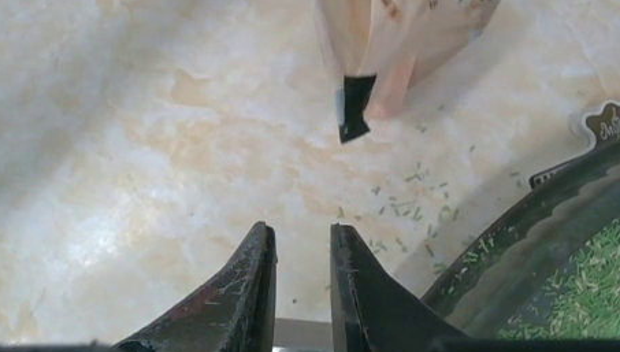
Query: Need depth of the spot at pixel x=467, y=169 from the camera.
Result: Depth: 422 millimeters.
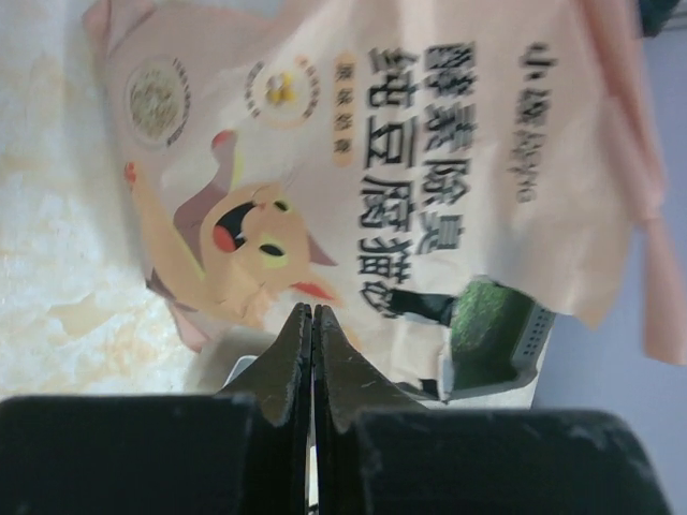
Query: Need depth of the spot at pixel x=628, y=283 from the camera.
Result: Depth: 835 millimeters.
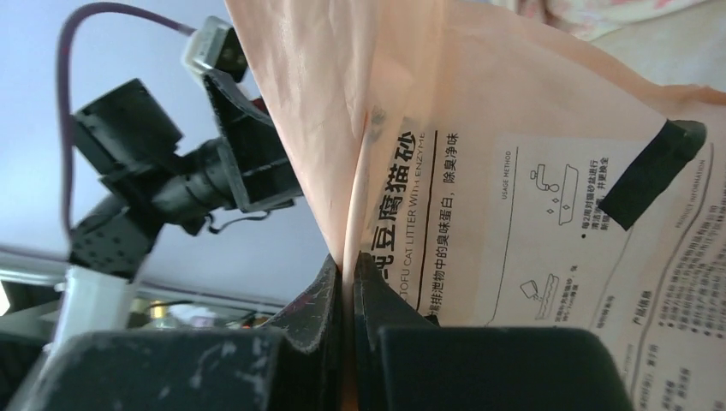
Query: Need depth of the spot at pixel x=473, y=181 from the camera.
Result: Depth: 172 millimeters.
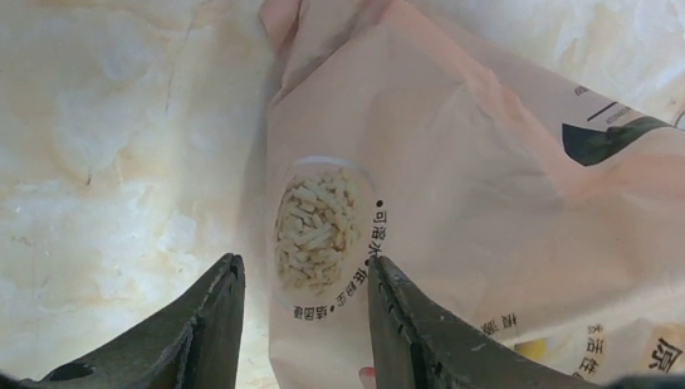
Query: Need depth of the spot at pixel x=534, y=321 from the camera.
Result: Depth: 151 millimeters.
